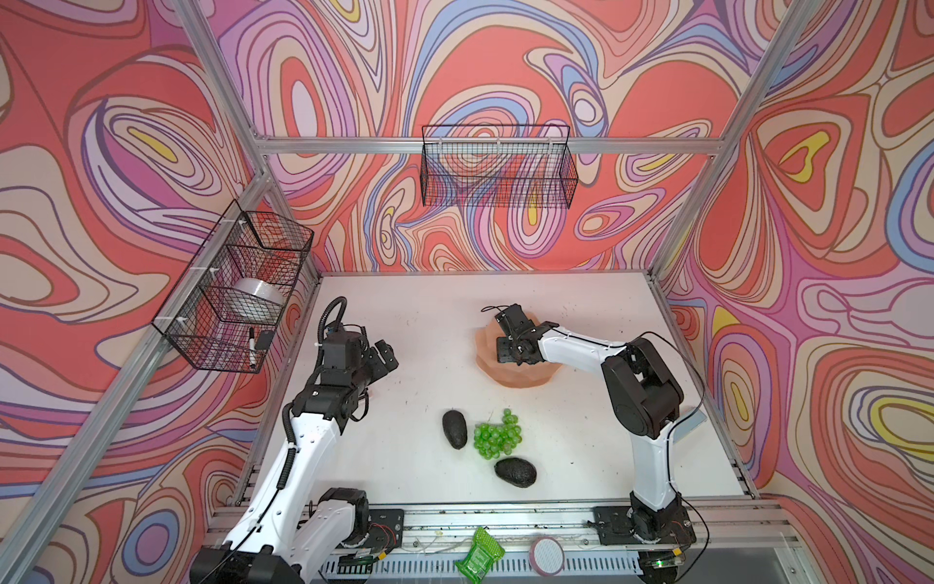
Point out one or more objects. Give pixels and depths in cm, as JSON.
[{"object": "dark avocado upright", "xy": [455, 427], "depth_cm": 84.0}, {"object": "green fake grape bunch", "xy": [492, 441], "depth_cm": 80.5}, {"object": "dark avocado lying front", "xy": [519, 472], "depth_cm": 77.4}, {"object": "round white pink disc", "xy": [547, 556], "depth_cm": 67.3}, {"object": "pink faceted fruit bowl", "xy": [512, 374], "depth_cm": 98.2}, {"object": "white tape roll", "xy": [263, 294], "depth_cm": 73.7}]
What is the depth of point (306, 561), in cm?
47.6
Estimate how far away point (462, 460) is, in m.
0.845
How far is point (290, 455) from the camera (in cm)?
46.7
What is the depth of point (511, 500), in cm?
80.1
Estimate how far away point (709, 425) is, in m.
0.906
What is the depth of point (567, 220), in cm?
113.9
